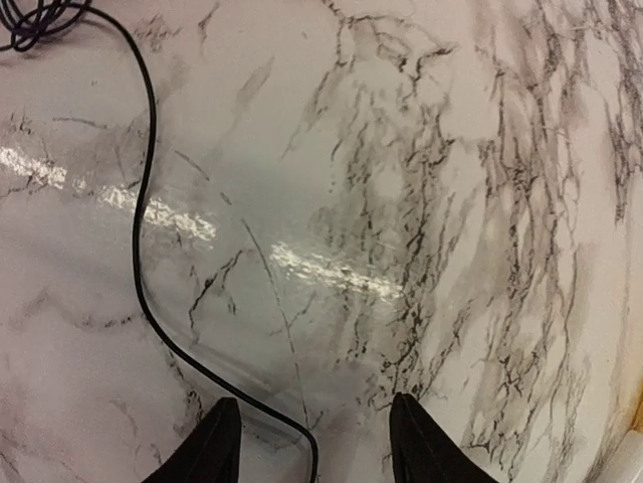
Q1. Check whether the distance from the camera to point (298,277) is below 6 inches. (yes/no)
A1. yes

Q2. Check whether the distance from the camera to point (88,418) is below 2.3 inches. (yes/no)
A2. no

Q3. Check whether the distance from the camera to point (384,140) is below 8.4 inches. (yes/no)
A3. yes

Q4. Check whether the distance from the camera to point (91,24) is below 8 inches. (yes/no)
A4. yes

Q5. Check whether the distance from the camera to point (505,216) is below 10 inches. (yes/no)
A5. yes

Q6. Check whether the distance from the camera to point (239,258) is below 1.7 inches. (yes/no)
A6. no

